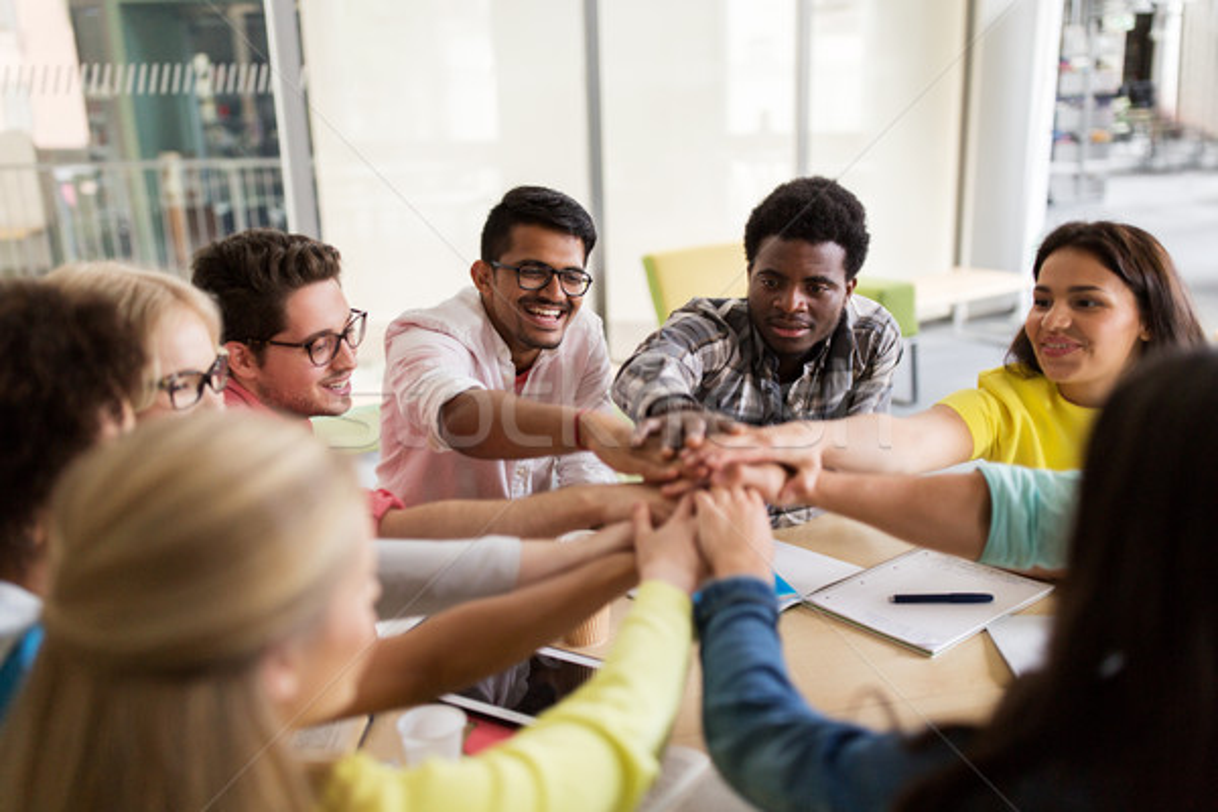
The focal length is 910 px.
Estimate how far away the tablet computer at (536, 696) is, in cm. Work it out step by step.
Edge pixels: (469, 724), (600, 659)
Actual size across the line of sight ≈ 17.6 cm
Size in the image = √((600 − 469)² + (724 − 659)²) = 146 px
Depth = focal length × actual size / size in the image = 910 × 17.6 / 146 = 109.7 cm
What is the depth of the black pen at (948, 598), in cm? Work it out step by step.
Edge pixels: (890, 598), (993, 598)
Actual size across the line of sight ≈ 15.4 cm
Size in the image = 993 − 890 = 103 px
Depth = focal length × actual size / size in the image = 910 × 15.4 / 103 = 136.1 cm
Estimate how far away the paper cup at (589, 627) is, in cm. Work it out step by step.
Edge pixels: (563, 645), (611, 609)
Actual size across the line of sight ≈ 8.2 cm
Size in the image = √((611 − 563)² + (645 − 609)²) = 60 px
Depth = focal length × actual size / size in the image = 910 × 8.2 / 60 = 124.4 cm
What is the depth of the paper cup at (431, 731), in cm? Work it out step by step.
Edge pixels: (396, 725), (466, 725)
Actual size across the line of sight ≈ 7.6 cm
Size in the image = 466 − 396 = 70 px
Depth = focal length × actual size / size in the image = 910 × 7.6 / 70 = 98.8 cm
